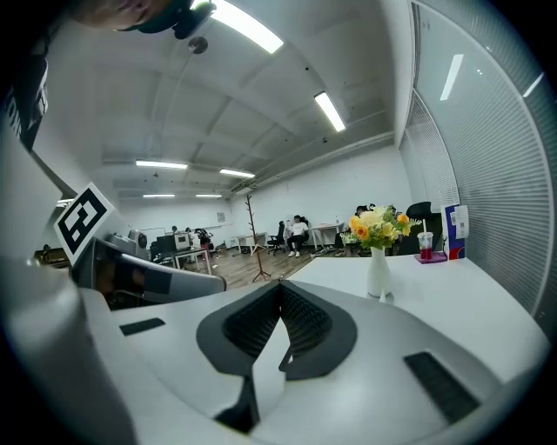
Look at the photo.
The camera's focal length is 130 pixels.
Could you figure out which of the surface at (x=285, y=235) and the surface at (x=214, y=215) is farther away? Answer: The surface at (x=214, y=215)
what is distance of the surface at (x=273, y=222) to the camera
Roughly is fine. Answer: 5.5 meters
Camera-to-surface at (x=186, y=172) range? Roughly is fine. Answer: 4.3 meters
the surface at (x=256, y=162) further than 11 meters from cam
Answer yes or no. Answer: No
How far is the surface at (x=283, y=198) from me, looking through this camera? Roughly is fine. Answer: 5.2 meters
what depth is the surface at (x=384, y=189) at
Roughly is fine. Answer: 2.9 meters
